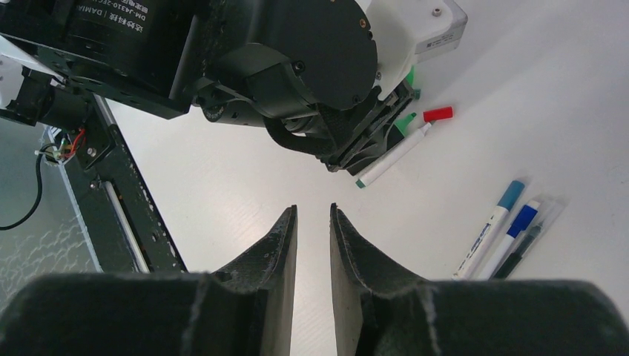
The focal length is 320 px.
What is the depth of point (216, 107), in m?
0.197
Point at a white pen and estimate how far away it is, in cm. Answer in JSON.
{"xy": [483, 241], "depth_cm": 30.9}
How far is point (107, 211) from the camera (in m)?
0.486
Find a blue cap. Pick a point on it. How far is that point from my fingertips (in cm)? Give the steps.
Where the fingertips would meet: at (313, 214), depth ≈ 14.9 cm
Blue cap: at (516, 188), depth ≈ 31.1 cm
Ahead = object depth − fingertip depth = 31.1 − 14.9 = 16.2 cm
Right of the fingertips ≈ 19.7 cm
Down from the fingertips ≈ -0.7 cm
Straight-line distance = √(ahead² + right² + down²) = √(16.2² + 19.7² + (-0.7)²) = 25.5 cm
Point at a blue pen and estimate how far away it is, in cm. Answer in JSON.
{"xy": [527, 214], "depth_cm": 30.0}
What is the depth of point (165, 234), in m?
0.447
